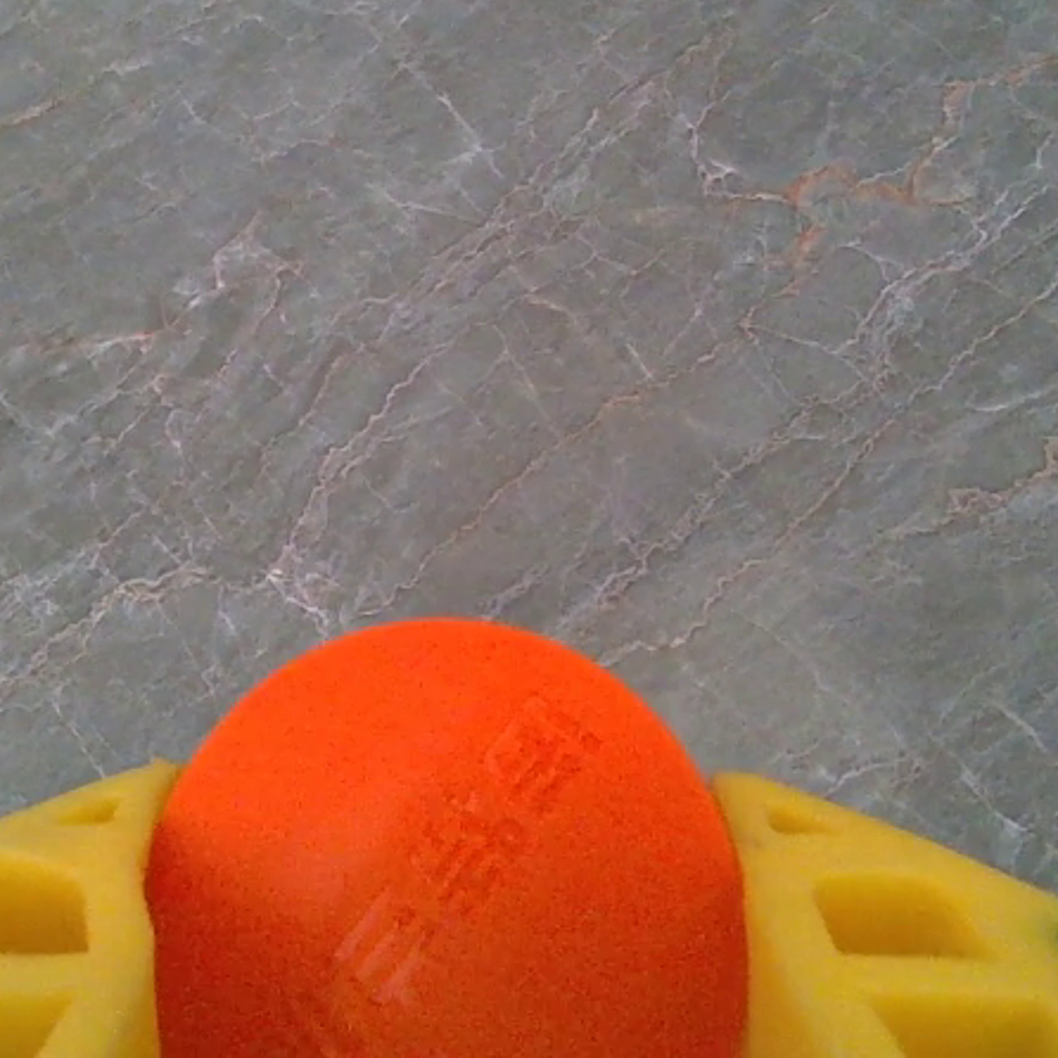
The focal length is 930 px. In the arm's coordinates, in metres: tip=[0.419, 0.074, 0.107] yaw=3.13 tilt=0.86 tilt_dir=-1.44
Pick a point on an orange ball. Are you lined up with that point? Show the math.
Orange ball: at (444, 833)
Spot straight below the gripper: (471, 829)
Offset right in the image ≈ 0.002 m
Offset up in the image ≈ -0.001 m
Image right, in the arm's axes = (cos(yaw), sin(yaw)) = (cos(3.13), sin(3.13)) = (-1.000, 0.012)
Image up, in the arm's axes = (-sin(yaw), cos(yaw)) = (-0.012, -1.000)
Move = offset right × image right + offset up × image up = 0.002 × (-1.000, 0.012) + (-0.001) × (-0.012, -1.000) = (-0.002, 0.001) m
Target = tip + move = (0.419, 0.074) + (-0.002, 0.001) = (0.417, 0.075) m
Length of the move = √((-0.002)² + 0.001²) = 0.002 m
Lined up (within 0.02 m)? 0.002 < 0.02, so yes
